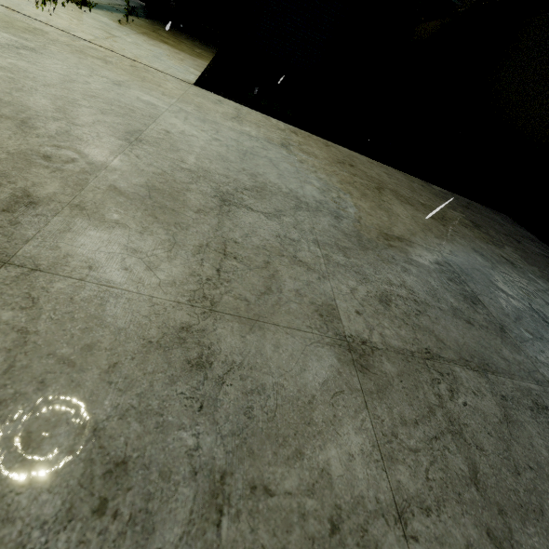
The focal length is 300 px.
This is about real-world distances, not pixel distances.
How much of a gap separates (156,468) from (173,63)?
5.21 m

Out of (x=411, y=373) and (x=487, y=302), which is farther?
(x=487, y=302)

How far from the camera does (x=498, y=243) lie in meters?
3.55

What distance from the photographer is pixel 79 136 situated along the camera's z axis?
171cm

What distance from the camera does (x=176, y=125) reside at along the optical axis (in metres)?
2.46

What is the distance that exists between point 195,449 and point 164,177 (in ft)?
4.85

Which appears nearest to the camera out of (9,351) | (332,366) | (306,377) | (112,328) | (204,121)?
(9,351)

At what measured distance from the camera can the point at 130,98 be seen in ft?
8.33

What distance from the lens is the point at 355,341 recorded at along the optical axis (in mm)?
1286

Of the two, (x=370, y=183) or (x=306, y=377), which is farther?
(x=370, y=183)

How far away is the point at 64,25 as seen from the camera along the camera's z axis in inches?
141

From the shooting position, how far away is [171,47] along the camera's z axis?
537 cm

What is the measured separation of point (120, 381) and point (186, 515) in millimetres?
359

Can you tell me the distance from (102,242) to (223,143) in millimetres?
1741

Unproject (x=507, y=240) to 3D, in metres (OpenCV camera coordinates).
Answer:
(2.93, -0.43, 3.84)

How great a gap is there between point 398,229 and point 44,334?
2.53m

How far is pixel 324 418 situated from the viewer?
0.95 meters

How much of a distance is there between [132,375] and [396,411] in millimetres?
903

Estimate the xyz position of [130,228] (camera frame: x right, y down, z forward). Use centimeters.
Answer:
(-62, -20, 127)

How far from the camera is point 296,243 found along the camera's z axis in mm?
1730

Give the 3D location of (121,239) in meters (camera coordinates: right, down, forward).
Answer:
(-0.63, -0.14, 1.20)

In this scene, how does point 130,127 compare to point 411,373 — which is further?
point 130,127

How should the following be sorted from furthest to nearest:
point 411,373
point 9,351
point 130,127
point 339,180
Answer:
point 339,180
point 130,127
point 411,373
point 9,351
